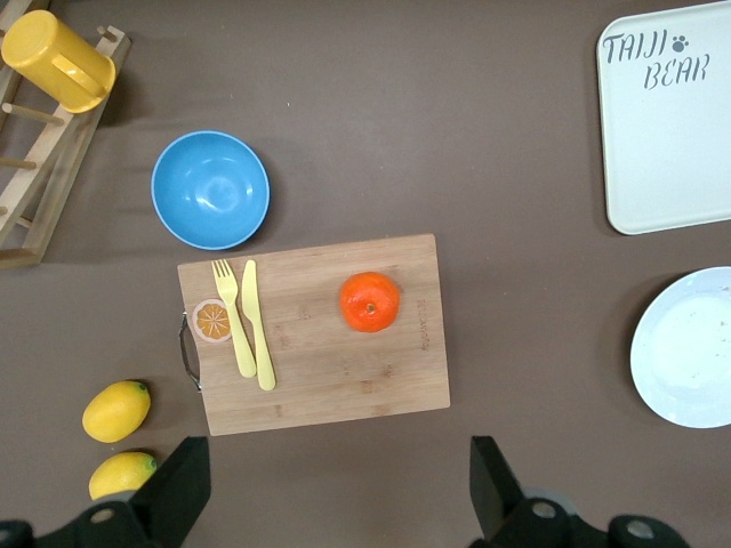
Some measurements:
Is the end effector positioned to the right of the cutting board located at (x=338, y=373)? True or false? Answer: true
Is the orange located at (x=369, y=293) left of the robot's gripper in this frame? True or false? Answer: false
